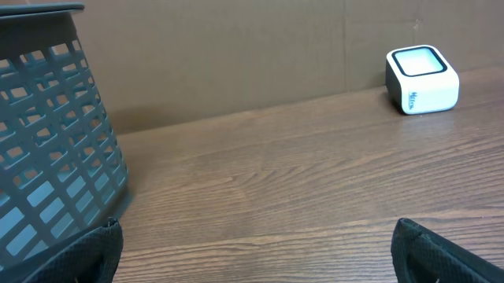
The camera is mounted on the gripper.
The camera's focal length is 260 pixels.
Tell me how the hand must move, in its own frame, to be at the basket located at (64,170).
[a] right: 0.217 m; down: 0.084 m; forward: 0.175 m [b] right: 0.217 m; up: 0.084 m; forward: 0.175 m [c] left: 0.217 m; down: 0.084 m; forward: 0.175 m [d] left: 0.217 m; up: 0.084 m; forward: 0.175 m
[c] left: 0.217 m; down: 0.084 m; forward: 0.175 m
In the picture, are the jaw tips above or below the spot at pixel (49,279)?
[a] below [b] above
[b] above
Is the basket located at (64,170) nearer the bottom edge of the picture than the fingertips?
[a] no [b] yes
[a] no
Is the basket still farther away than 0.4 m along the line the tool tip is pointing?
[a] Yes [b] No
[b] No
